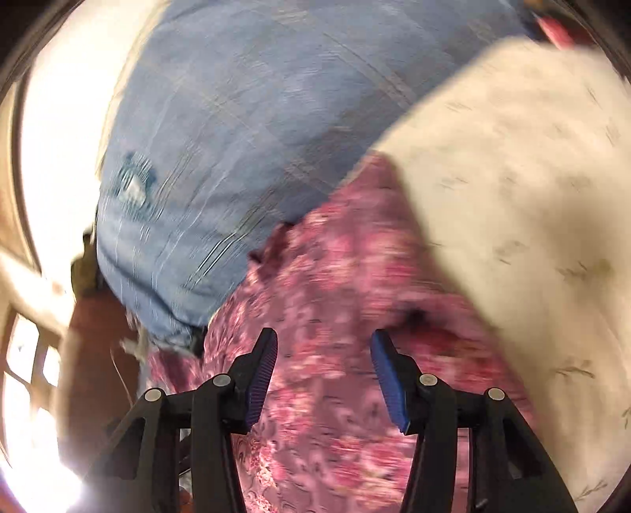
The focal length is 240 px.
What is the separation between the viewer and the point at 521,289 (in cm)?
8.7

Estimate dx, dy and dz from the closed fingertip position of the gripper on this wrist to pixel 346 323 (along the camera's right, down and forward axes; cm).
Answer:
(1.8, 0.2, 3.9)

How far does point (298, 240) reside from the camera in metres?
0.300

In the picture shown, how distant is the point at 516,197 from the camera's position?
10.0 cm

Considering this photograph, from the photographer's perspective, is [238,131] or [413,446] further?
[238,131]

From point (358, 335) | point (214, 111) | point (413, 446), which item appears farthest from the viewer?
point (214, 111)

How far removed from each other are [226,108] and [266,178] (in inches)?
4.34

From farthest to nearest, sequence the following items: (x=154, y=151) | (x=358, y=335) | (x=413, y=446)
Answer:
(x=154, y=151)
(x=358, y=335)
(x=413, y=446)

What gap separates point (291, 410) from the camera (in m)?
0.177

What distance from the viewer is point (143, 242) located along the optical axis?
40.6 cm

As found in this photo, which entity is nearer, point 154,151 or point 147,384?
point 154,151

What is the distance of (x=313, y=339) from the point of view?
0.625ft

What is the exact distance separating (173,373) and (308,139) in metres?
0.596

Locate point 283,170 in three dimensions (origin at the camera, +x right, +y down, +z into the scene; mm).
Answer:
(-45, -123, 282)

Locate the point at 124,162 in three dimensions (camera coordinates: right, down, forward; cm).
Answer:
(-35.1, -19.2, 29.7)

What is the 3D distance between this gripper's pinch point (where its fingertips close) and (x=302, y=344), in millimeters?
77

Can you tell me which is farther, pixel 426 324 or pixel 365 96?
pixel 365 96

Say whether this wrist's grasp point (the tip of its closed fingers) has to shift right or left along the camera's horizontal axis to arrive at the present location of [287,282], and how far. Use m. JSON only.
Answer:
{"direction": "left", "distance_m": 0.036}

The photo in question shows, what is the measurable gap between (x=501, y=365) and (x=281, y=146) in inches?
11.53

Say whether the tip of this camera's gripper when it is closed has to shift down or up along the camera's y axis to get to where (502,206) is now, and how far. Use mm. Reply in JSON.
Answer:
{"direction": "up", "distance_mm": 73}

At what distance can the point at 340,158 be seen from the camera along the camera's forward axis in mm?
263

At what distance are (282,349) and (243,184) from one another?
0.717ft

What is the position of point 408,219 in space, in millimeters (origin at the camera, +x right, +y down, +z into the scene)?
(64, -36, 165)

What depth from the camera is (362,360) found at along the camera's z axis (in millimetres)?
147

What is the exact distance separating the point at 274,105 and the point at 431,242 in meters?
0.229

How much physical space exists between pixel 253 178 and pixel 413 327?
26.7 centimetres

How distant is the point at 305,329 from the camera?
0.667 feet
